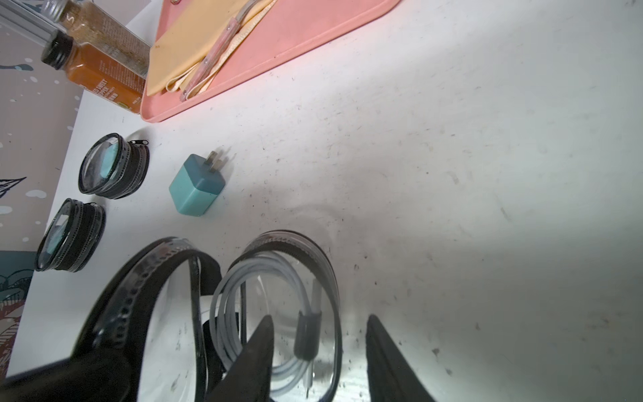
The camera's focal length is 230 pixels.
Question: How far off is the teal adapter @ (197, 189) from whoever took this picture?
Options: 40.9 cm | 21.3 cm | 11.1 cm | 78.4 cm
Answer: 21.3 cm

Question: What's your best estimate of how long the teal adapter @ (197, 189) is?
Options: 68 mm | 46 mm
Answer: 68 mm

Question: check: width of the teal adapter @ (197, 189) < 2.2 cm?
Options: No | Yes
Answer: No

